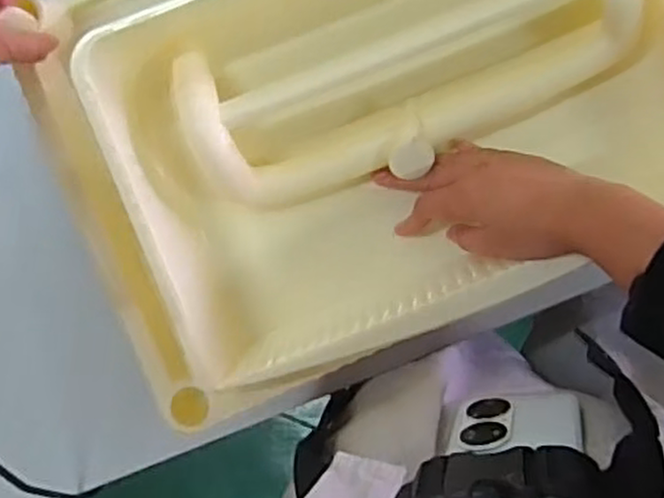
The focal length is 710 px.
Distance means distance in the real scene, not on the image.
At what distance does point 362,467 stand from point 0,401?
38.4cm

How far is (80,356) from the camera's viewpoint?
0.62 metres

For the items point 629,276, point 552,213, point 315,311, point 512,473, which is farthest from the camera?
point 315,311

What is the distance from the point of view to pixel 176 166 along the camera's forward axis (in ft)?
1.69

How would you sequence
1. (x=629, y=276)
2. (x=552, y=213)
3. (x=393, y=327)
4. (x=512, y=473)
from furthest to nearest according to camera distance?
1. (x=393, y=327)
2. (x=552, y=213)
3. (x=629, y=276)
4. (x=512, y=473)

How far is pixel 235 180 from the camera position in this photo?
0.50 metres

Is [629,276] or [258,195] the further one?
[258,195]

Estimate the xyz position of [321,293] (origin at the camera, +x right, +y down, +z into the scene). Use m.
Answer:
(-0.006, 0.029, 0.543)

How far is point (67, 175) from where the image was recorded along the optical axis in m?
0.51

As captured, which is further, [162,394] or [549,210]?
[162,394]

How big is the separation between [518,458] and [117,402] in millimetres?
389

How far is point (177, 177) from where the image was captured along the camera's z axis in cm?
51.5

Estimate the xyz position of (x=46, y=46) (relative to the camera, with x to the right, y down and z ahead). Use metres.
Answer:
(-0.197, -0.144, 0.495)

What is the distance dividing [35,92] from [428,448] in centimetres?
35.1

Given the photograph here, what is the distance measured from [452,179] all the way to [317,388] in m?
0.21

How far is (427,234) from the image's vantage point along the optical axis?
0.52 metres

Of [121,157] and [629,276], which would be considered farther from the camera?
[121,157]

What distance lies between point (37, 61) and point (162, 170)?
0.11 m

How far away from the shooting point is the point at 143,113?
1.675ft

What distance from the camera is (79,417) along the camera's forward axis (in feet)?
2.04

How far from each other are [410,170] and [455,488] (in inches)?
9.01

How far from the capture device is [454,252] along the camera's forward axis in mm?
516

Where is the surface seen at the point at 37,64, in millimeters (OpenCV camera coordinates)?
(-204, -132, 498)
